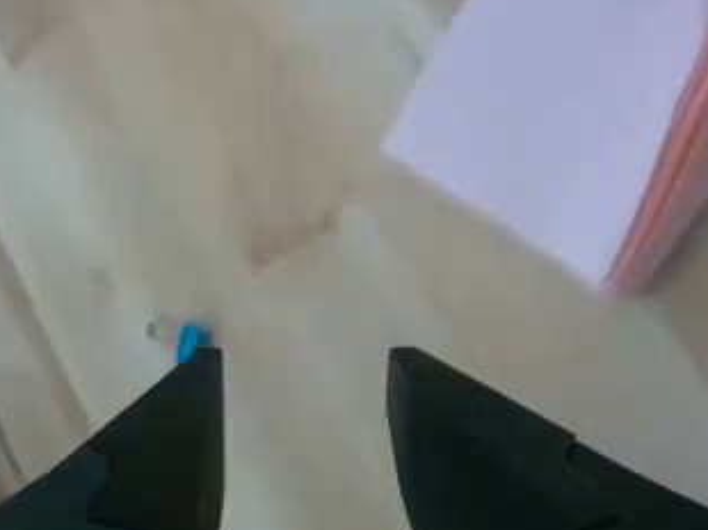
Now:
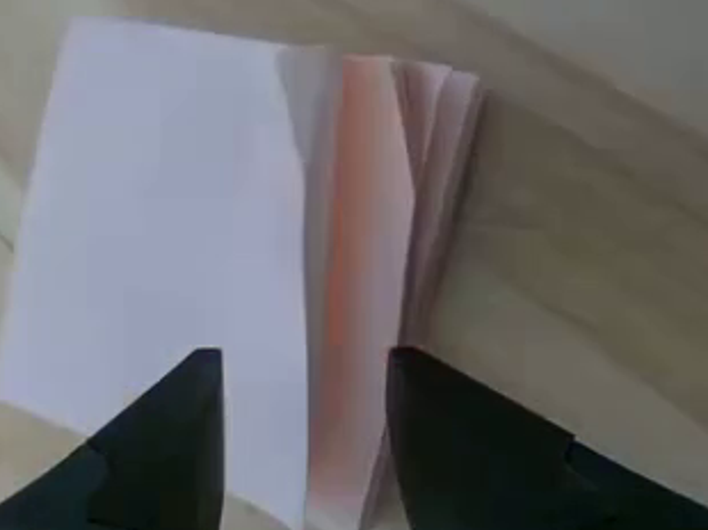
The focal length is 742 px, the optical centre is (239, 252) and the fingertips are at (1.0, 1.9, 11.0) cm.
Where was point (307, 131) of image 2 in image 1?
[705, 47]
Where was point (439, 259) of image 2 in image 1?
out of view
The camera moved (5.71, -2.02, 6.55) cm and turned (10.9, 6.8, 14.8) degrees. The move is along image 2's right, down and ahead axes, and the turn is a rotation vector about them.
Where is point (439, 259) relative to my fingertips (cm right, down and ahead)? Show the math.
Same point in image 1: out of view, so can't triangulate
Estimated depth ≈ 13.0 cm
Right of the camera = (x − centre x) × depth ÷ focal length = (439 − 239) × 13.0 ÷ 742 = 3.5 cm
Down from the camera = (y − centre y) × depth ÷ focal length = (259 − 252) × 13.0 ÷ 742 = 0.1 cm
From the fingertips = (right, down, depth) − fingertips = (3.5, 0.1, 13.0) − (1.0, 1.9, 11.0) = (2.5, -1.8, 2.0) cm
If I closed now, would that point be between the fingertips? no
